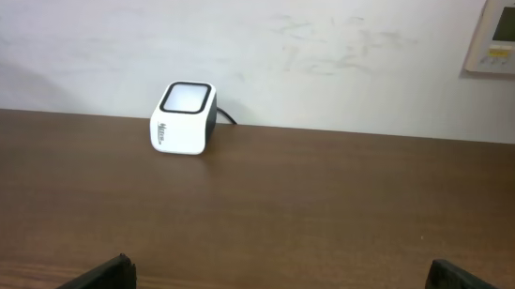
What's the sideways correction so the jaws line up with the scanner in millimeters? A rough figure will do. Tell me briefly.
Approximately 156 millimeters left.

After a 900 millimeters push forward along its pointing axis, is the end effector still shy of the scanner?
no

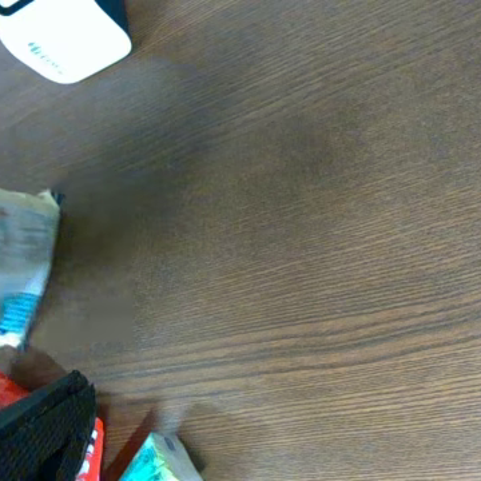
What's the sideways correction so the jaws line up with the scanner at <63, 32> in millimeters? A rough figure will do. Tell me briefly.
Approximately 180 millimeters left.

After a 100 millimeters push forward along its pointing axis, is the end effector still shy of the scanner at <63, 32>?
yes

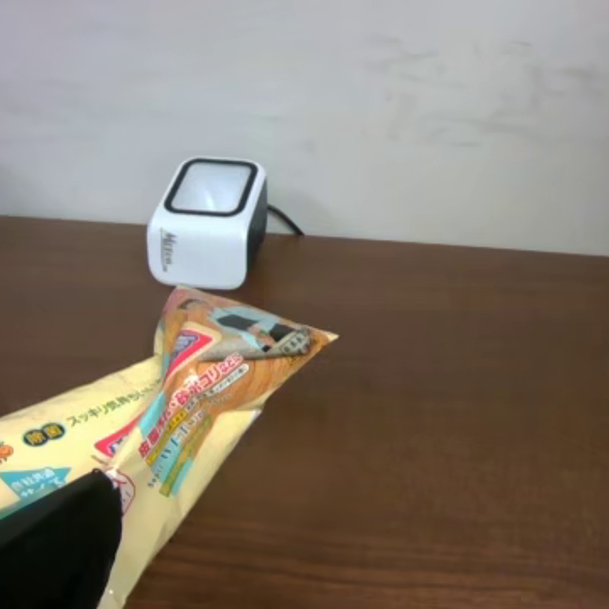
What's the sideways correction so the jaws line up with the scanner in millimeters? A rough figure will do. Tell me briefly.
Approximately 156 millimeters left.

After a 200 millimeters push forward along its pointing axis, is the end effector still shy of the scanner?
yes

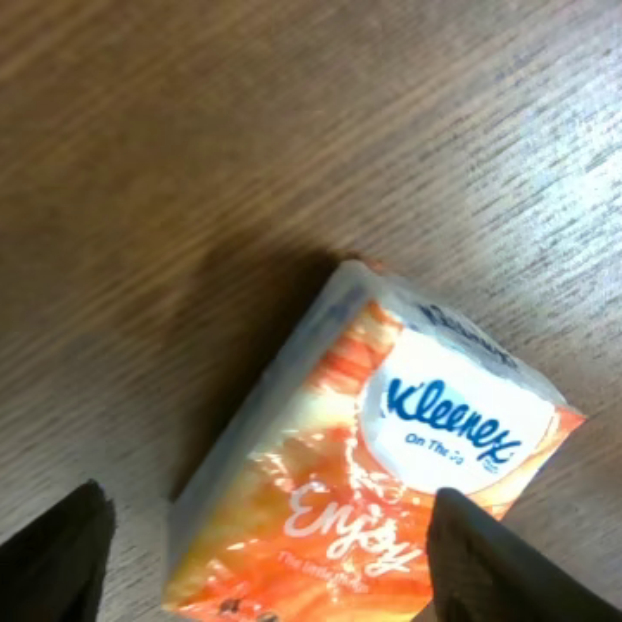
What's the sideways correction so the jaws line up with the orange Kleenex tissue pack at <384, 458> in millimeters? A rough figure will do. Tell me briefly.
Approximately 21 millimeters right.

